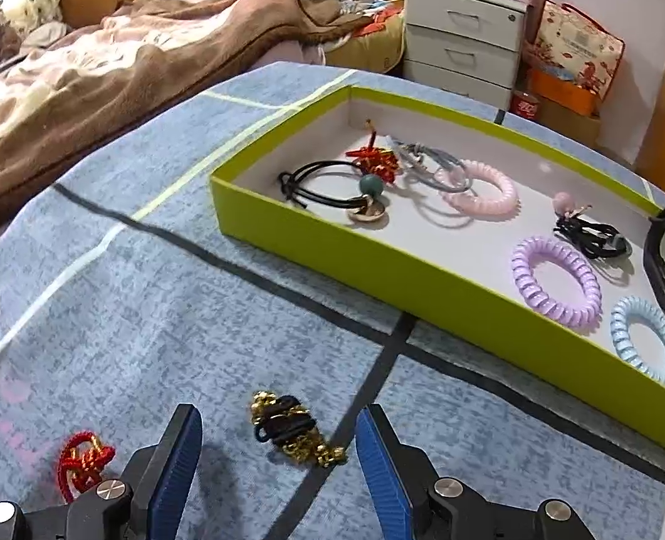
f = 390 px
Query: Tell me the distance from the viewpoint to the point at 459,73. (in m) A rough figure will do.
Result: 1.14 m
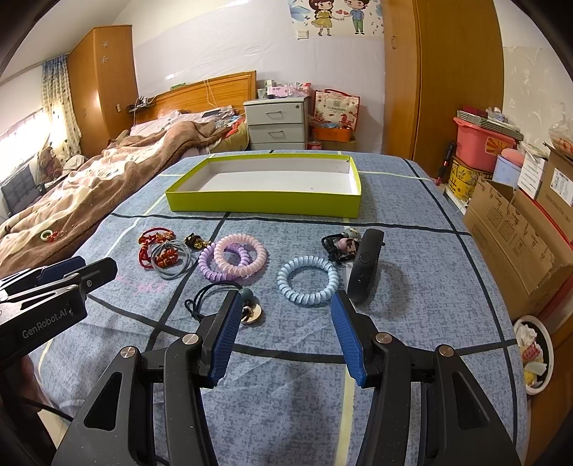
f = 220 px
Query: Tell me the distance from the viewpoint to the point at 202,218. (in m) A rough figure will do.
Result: 0.29 m
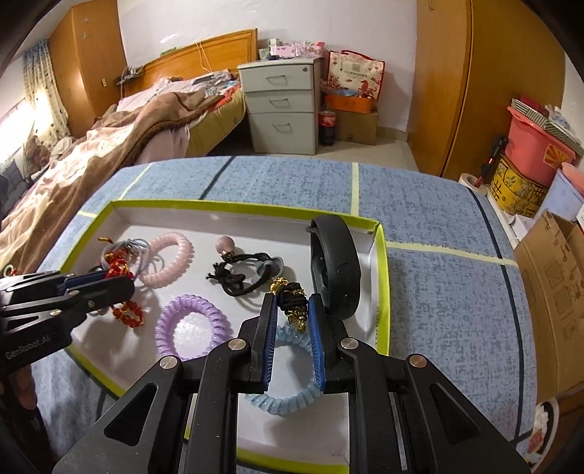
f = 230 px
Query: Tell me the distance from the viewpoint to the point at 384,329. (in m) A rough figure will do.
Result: 0.10 m
